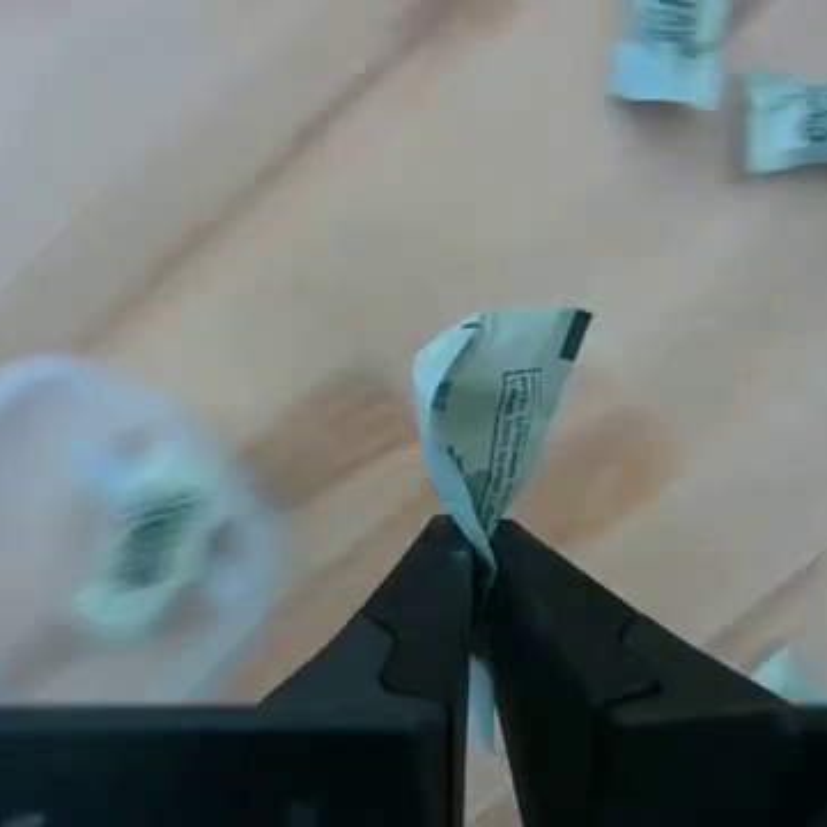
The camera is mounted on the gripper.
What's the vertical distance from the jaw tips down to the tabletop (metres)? ~0.108 meters
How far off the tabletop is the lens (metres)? ~0.217 meters
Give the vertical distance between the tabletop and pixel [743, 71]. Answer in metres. ~0.000 meters
